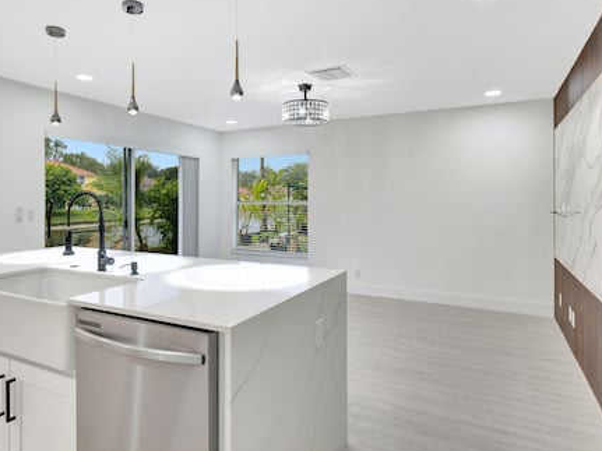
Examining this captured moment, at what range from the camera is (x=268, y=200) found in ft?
22.3

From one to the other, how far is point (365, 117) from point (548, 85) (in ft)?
7.16

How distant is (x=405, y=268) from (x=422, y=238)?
472 millimetres

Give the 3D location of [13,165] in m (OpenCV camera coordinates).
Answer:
(-2.80, -0.58, 3.70)

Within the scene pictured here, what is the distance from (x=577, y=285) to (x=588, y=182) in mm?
1185

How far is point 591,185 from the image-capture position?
8.85 feet

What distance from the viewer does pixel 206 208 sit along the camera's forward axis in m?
6.65

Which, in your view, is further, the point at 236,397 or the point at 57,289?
the point at 57,289

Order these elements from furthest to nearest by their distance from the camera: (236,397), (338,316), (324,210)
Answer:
1. (324,210)
2. (338,316)
3. (236,397)

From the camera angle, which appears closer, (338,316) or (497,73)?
(338,316)

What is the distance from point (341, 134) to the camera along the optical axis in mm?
5997

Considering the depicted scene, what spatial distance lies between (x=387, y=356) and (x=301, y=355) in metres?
2.10

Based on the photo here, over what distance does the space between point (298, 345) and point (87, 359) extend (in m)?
0.82

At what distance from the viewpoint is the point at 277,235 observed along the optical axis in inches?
265

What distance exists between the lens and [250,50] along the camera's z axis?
10.2ft

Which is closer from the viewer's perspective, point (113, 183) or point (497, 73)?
point (497, 73)

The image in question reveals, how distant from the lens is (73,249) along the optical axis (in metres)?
2.86

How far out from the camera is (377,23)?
8.79ft

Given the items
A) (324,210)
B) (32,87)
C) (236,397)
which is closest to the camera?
(236,397)

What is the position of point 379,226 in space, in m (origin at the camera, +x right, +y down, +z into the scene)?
(1.06, 0.01, 5.88)

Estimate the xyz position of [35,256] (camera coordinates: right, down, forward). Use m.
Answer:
(-1.81, 0.21, 2.64)

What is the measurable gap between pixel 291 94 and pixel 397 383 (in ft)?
9.79

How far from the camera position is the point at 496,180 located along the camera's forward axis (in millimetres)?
5240
